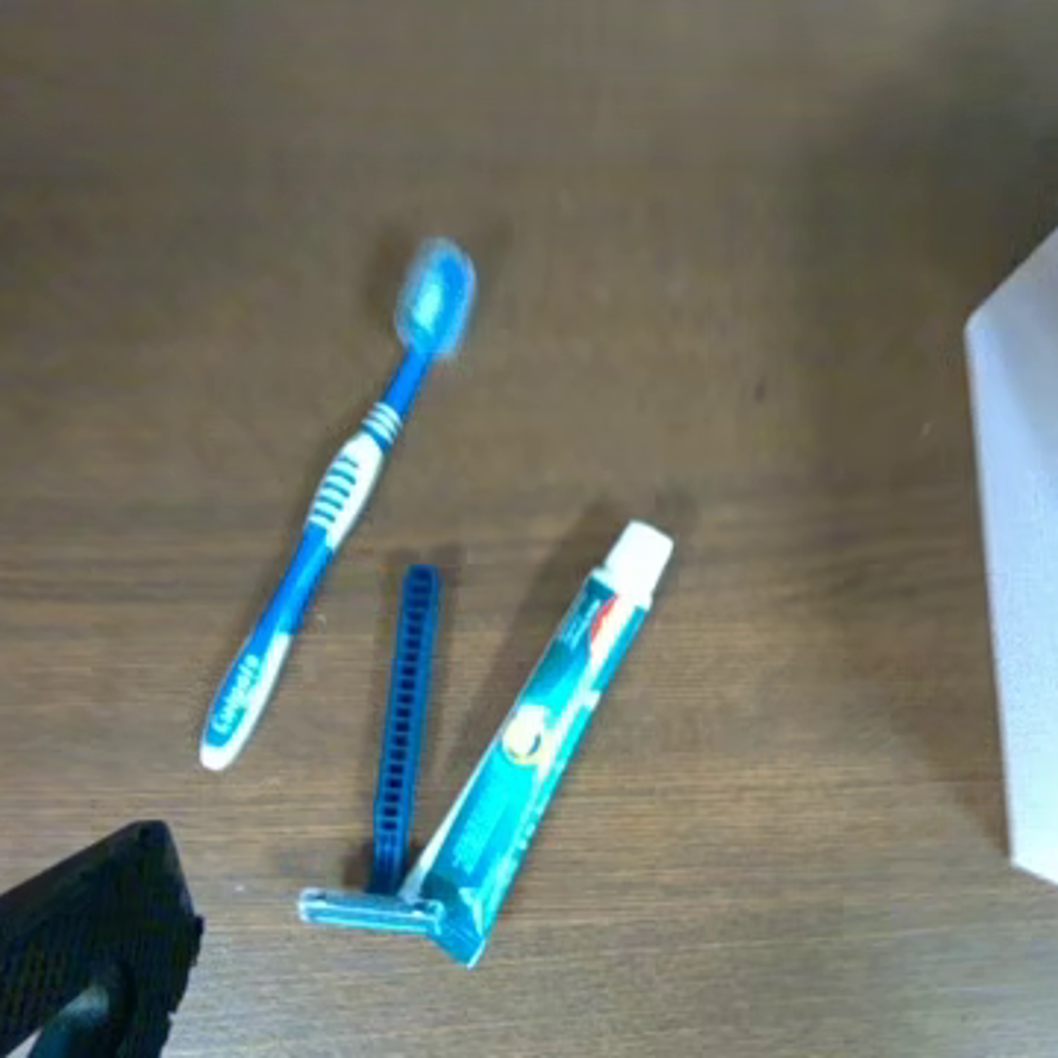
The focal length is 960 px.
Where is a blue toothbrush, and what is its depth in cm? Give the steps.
Position in the image: (436, 295)
Endpoints: (225, 766), (461, 249)
Apparent size = √((461 − 225)² + (766 − 249)²) = 568 px
True size ≈ 18.5 cm
Distance = focal length × true size / apparent size = 960 × 18.5 / 568 = 31.3 cm
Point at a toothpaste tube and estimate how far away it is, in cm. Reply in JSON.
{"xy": [462, 871], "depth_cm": 29.4}
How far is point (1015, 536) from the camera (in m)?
0.312
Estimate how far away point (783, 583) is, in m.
0.327
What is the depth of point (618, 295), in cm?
34.2
